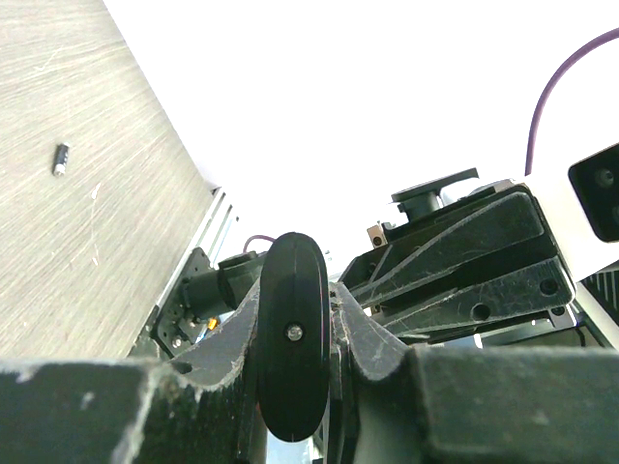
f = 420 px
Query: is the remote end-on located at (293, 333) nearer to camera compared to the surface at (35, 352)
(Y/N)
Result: Y.
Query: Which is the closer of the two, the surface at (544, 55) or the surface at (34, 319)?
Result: It's the surface at (34, 319).
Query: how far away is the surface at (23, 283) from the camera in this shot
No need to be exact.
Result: Estimated at 36 cm.
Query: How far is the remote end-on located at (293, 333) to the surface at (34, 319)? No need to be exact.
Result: ~37 cm
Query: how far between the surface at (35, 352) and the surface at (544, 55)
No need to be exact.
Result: Roughly 82 cm.
